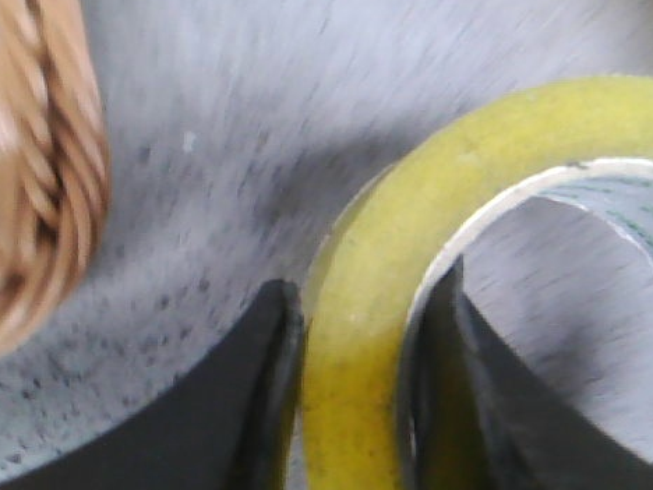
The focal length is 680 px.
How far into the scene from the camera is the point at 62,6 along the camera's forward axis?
129 mm

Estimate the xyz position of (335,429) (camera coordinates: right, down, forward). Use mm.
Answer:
(2, 29, 111)

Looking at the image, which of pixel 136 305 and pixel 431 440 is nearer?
pixel 431 440

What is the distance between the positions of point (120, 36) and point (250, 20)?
3.8 cm

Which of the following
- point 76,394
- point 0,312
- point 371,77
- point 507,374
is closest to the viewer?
point 507,374

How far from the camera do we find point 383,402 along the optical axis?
0.111 meters

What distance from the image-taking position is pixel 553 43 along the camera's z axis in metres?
0.231

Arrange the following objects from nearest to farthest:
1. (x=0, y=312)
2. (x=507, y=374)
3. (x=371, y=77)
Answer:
(x=507, y=374)
(x=0, y=312)
(x=371, y=77)

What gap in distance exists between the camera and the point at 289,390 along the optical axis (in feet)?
0.338

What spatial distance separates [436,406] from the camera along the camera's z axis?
10.5 cm

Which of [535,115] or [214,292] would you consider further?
[214,292]

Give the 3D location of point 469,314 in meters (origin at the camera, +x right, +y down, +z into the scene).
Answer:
(0.022, 0.011, 0.105)

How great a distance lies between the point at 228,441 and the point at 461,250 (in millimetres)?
54

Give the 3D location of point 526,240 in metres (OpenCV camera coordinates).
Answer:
(0.065, -0.001, 0.220)

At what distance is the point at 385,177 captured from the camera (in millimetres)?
112

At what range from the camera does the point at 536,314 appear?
0.712 ft

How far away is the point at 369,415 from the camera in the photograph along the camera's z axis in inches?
4.36

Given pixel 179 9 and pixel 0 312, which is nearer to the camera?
pixel 0 312

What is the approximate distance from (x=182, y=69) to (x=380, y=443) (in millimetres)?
133

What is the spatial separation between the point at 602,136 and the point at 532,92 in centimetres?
1.4

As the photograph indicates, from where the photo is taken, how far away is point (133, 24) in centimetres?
19.9

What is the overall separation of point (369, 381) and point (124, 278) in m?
0.102

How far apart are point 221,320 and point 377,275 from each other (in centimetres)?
9.5
